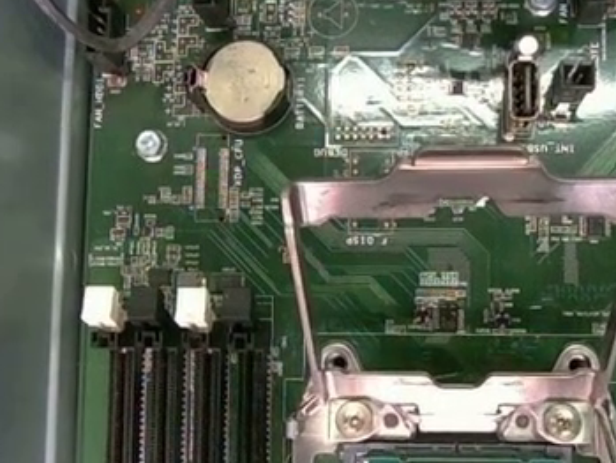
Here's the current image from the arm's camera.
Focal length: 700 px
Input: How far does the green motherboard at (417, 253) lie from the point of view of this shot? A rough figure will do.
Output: 16 centimetres from the camera.
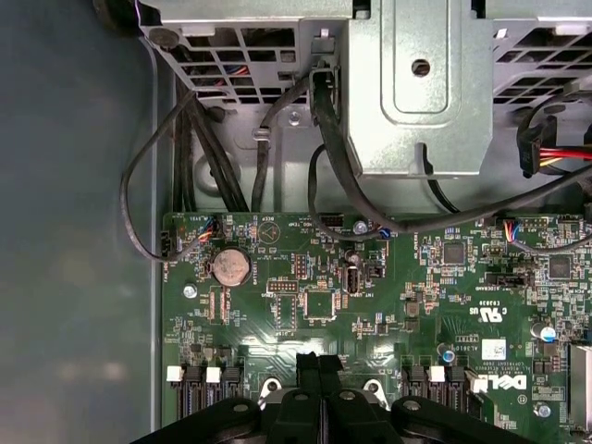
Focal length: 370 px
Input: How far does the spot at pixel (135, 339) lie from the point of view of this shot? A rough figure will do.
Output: 18 centimetres from the camera.
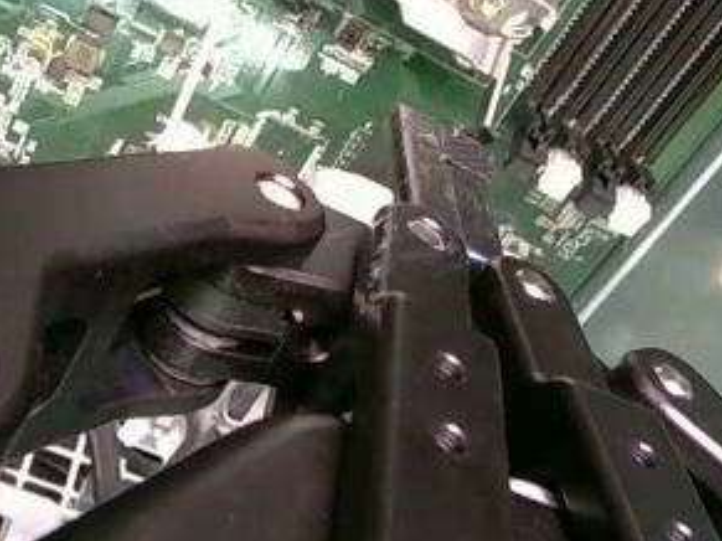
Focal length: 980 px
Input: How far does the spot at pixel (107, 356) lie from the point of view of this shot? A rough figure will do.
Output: 11 centimetres from the camera.
